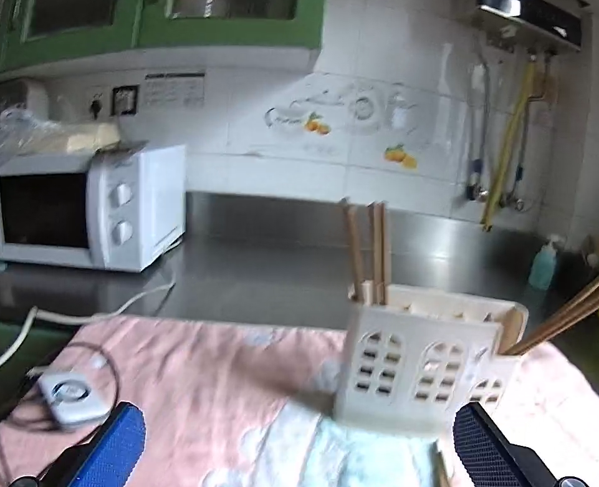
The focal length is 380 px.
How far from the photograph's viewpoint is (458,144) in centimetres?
103.3

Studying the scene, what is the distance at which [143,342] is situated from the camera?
48.4cm

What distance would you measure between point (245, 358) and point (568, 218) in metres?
1.011

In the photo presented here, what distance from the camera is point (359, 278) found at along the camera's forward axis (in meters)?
0.325

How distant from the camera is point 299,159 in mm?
1041

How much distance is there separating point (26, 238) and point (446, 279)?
1.011 meters

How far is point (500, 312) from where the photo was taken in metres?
0.379

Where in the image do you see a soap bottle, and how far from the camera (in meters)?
(541,264), 0.940 meters

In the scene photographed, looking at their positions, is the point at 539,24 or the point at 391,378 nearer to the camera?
the point at 391,378

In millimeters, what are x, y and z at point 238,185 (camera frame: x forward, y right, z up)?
(1054, -168, 163)

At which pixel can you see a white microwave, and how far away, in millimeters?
[77, 211], 692 millimeters

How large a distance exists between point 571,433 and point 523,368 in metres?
0.155

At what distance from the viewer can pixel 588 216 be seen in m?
0.924

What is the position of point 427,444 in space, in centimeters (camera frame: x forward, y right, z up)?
(34.8, 13.7, -20.7)

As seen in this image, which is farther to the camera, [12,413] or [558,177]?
[558,177]

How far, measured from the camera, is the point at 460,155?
3.418 ft

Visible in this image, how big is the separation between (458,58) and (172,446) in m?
1.134

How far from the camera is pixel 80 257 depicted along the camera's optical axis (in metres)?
0.720

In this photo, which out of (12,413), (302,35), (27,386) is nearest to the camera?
(12,413)

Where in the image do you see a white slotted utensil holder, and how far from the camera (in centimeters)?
[426,367], 34.1 centimeters
